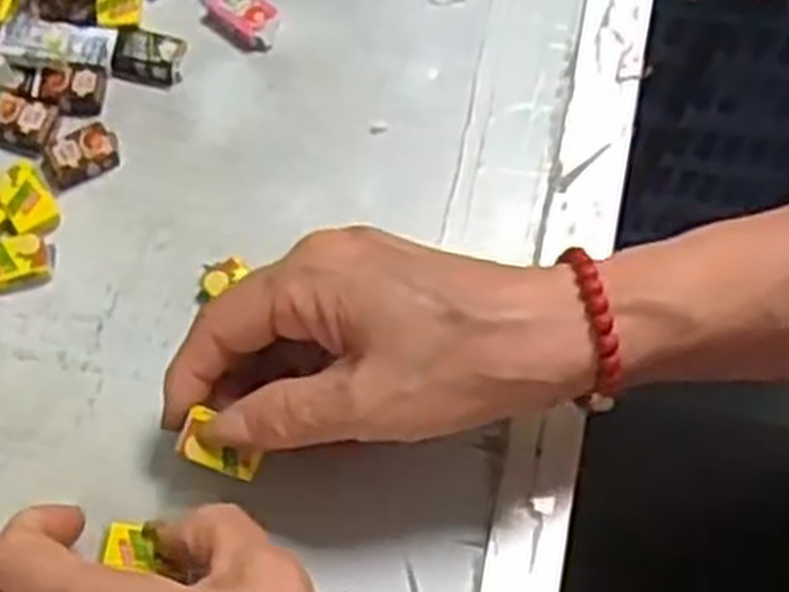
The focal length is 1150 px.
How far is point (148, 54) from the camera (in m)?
0.43
